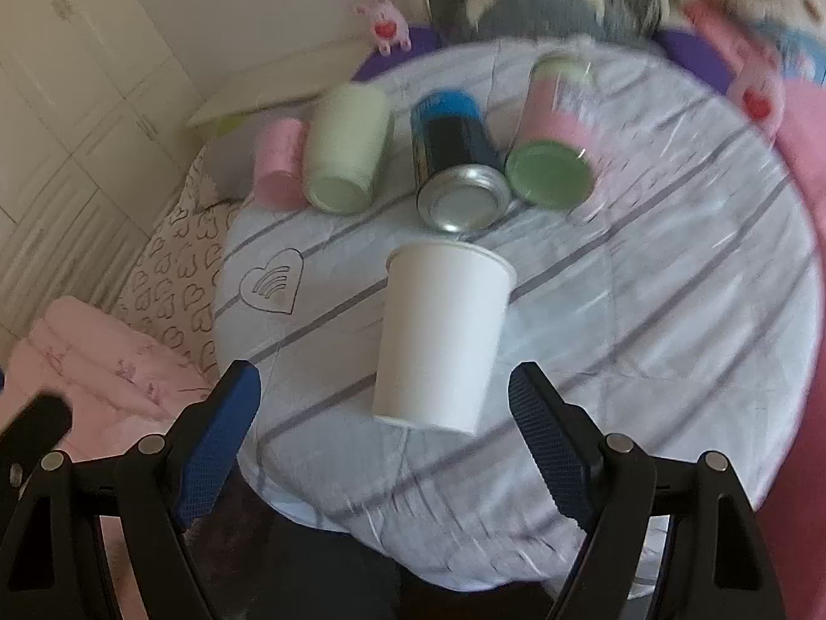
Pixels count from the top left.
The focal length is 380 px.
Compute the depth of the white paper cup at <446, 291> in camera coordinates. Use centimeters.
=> 17.9cm
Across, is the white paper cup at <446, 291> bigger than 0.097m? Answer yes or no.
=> no
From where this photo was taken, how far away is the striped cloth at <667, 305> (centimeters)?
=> 18.3cm
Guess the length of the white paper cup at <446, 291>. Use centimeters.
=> 8.7cm
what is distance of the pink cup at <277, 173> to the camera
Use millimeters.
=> 323mm
